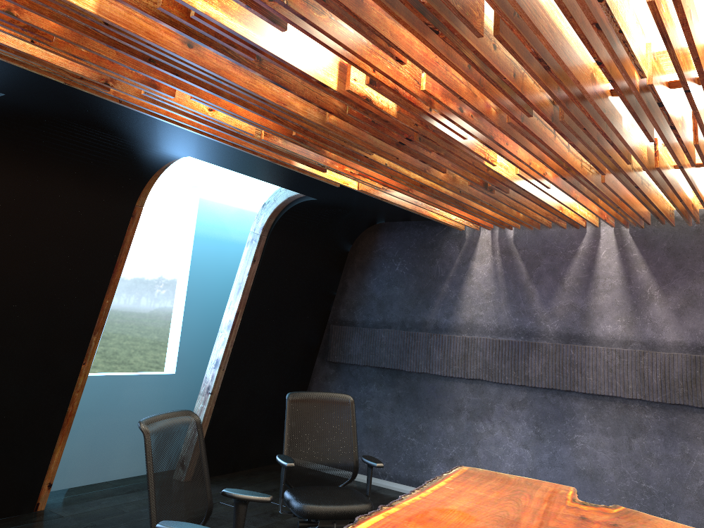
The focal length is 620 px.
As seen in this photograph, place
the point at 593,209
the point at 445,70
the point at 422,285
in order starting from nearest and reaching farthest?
the point at 445,70 → the point at 593,209 → the point at 422,285

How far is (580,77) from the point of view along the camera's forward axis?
9.01 feet

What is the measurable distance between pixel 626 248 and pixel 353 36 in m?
4.62

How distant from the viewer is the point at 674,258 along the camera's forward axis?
19.6ft

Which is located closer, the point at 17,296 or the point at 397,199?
the point at 17,296

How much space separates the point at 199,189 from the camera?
765 centimetres

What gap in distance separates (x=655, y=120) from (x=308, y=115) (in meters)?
1.88

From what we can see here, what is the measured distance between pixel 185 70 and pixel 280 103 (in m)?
0.57

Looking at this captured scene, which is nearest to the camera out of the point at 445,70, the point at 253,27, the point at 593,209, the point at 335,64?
the point at 253,27

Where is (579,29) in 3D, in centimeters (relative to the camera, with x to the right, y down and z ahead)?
(86, -88, 224)

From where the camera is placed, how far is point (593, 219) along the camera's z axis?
6092 millimetres

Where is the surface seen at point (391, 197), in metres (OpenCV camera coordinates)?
(0.37, -0.62, 5.77)

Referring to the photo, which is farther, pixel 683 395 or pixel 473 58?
pixel 683 395

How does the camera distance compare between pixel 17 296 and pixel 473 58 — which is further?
pixel 17 296

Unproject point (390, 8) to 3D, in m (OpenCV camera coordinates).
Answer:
(0.14, -0.94, 2.17)

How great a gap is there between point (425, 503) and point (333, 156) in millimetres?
2291

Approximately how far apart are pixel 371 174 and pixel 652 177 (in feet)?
6.64

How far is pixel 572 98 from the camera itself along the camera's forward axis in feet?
9.64

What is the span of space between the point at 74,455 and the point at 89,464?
0.21 metres

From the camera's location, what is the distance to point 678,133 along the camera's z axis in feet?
10.8

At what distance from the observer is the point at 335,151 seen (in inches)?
166

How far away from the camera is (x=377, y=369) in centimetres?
770

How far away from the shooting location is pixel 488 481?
4373 millimetres
